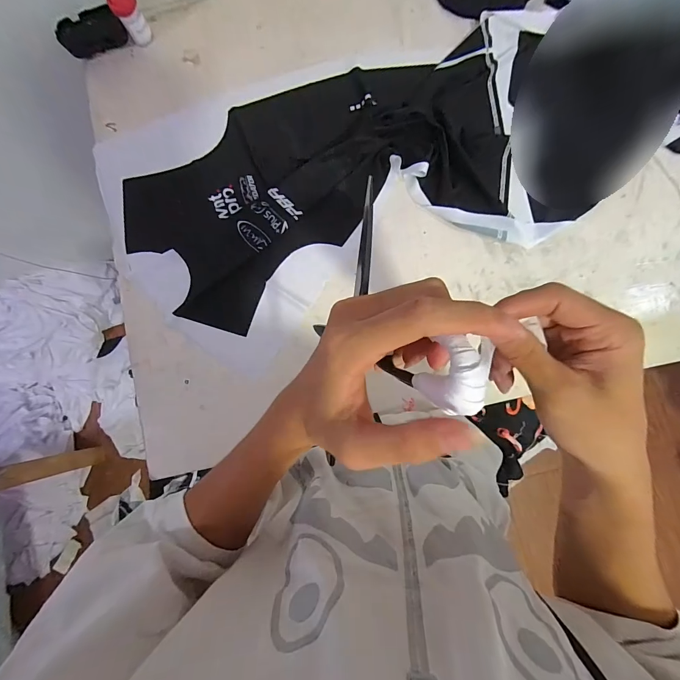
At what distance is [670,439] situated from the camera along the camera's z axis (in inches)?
48.14

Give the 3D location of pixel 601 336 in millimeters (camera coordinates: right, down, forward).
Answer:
(138, -2, 189)

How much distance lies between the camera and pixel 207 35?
2.132 feet

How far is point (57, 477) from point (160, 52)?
143.8 cm

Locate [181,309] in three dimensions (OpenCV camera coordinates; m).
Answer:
(-0.257, -0.048, 0.553)

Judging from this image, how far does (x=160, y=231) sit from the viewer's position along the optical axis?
0.587 m

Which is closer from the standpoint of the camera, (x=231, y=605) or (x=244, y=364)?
(x=231, y=605)

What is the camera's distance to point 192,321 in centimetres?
55.2

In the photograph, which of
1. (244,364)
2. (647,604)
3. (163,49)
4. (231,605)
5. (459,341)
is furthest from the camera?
(163,49)

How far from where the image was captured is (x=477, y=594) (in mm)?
195

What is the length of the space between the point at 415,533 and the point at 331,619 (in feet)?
0.316

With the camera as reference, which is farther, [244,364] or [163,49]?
[163,49]

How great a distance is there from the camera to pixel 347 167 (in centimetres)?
56.6

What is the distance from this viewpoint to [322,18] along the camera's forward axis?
25.19 inches

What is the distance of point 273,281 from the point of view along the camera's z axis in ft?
1.802

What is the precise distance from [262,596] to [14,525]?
170.2 cm

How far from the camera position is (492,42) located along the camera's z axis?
1.944 feet

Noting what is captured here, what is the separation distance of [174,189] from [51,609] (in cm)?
58.9

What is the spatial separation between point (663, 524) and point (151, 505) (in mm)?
1699

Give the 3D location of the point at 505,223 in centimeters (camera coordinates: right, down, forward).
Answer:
(24.8, -17.6, 53.8)

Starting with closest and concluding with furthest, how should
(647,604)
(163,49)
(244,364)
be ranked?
(647,604) → (244,364) → (163,49)

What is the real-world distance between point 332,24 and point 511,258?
0.529 meters

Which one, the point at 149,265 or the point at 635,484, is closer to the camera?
the point at 635,484
